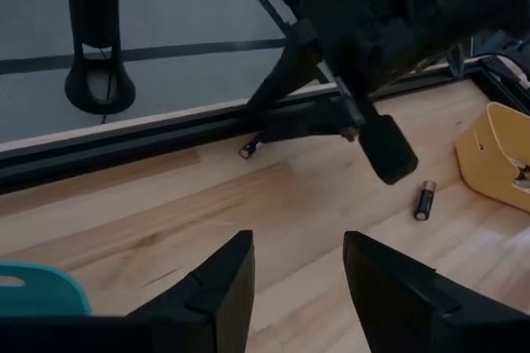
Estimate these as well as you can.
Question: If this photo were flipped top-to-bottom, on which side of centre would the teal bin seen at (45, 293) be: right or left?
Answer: left

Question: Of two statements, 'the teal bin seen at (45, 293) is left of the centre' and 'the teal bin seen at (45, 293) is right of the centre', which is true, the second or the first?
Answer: the first

